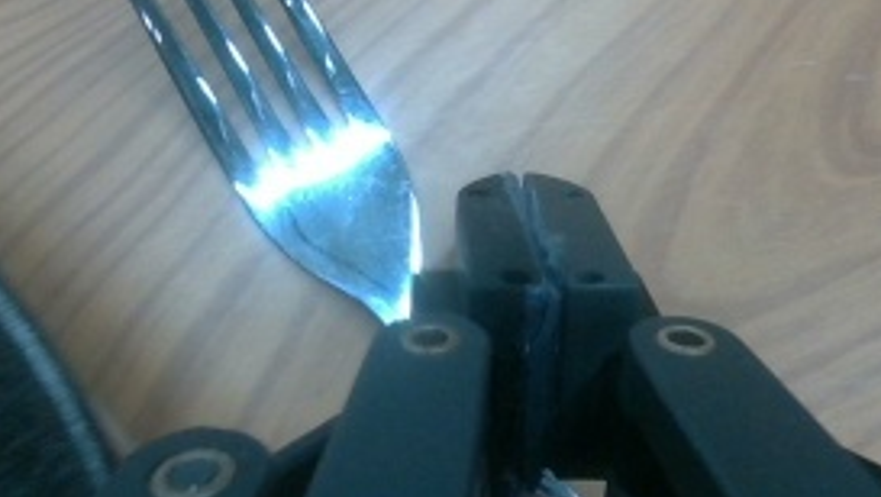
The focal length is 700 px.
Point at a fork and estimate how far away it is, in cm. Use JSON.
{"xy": [317, 172], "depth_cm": 10.5}
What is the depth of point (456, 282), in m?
0.088
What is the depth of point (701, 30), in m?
0.117
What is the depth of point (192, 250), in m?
0.102
